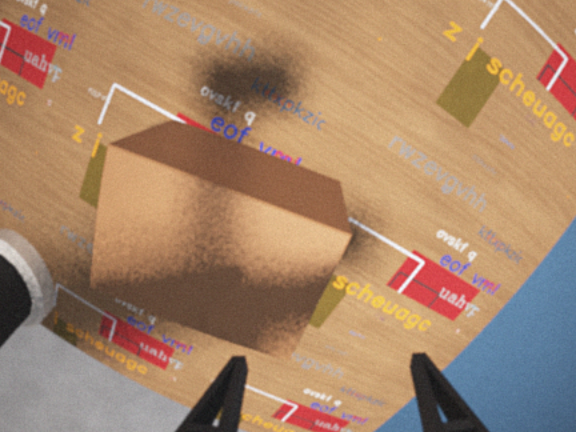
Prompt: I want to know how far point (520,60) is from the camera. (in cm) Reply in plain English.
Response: In camera coordinates, point (520,60) has a depth of 17.7 centimetres.

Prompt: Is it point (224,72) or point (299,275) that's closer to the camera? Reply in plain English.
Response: Between point (299,275) and point (224,72), the nearer to the camera turns out to be point (299,275).

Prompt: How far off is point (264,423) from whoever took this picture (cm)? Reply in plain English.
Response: In camera coordinates, point (264,423) has a depth of 30.5 centimetres.

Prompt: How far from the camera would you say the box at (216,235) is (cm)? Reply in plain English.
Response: The depth at the box at (216,235) is 14.7 centimetres.

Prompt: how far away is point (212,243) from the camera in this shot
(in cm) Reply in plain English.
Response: The distance between the lens and point (212,243) is 14.8 centimetres.

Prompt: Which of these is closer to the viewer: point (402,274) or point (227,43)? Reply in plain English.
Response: Between point (402,274) and point (227,43), the one more in the foreground is point (227,43).

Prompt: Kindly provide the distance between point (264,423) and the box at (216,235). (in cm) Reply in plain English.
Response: The box at (216,235) lies at a distance from point (264,423) of about 24.5 centimetres.

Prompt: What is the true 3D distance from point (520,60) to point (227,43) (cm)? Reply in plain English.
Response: The direct distance between point (520,60) and point (227,43) works out to 17.7 centimetres.

